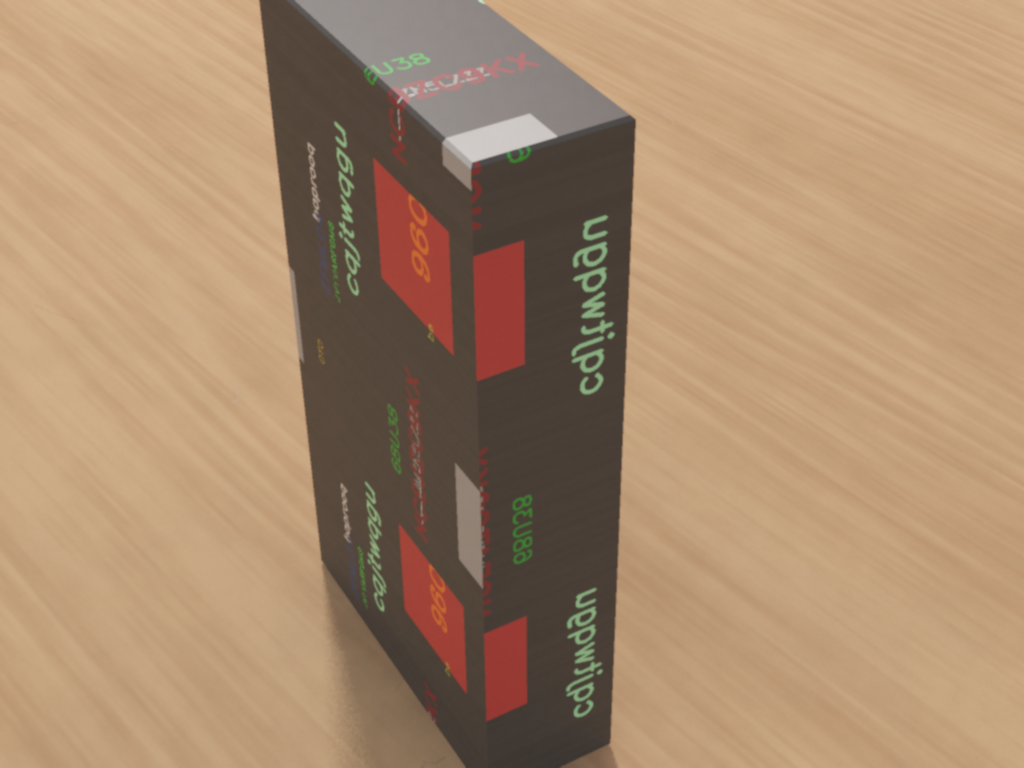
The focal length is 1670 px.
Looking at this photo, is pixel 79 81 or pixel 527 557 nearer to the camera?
pixel 527 557

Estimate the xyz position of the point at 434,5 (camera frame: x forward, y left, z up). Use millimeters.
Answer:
(347, 16, 79)

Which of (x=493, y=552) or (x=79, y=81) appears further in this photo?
(x=79, y=81)

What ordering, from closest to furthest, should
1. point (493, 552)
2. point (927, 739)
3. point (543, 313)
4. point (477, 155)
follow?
point (477, 155), point (543, 313), point (493, 552), point (927, 739)

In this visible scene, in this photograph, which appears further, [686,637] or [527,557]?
[686,637]

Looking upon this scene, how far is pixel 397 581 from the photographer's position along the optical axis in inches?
16.30

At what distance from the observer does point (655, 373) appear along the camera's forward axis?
540 mm

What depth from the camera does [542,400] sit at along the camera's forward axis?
33.8 cm

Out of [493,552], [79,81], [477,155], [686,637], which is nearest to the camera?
[477,155]

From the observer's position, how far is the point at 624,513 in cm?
48.7

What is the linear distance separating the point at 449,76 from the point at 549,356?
5.8 centimetres

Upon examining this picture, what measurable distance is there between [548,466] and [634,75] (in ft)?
1.26

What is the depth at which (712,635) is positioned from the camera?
449 mm

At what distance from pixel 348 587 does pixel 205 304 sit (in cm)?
15.6

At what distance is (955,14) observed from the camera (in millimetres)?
743

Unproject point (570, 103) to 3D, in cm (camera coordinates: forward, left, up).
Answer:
(31.3, -1.1, 5.3)

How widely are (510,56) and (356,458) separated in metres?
0.12

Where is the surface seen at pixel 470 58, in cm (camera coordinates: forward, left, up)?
(32.8, 0.8, 6.4)

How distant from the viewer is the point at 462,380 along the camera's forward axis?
0.33 m

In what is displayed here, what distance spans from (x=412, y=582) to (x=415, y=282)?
0.10 metres

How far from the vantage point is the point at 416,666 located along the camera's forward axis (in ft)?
1.39

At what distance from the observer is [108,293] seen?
1.898 ft

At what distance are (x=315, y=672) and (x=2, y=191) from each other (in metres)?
0.28
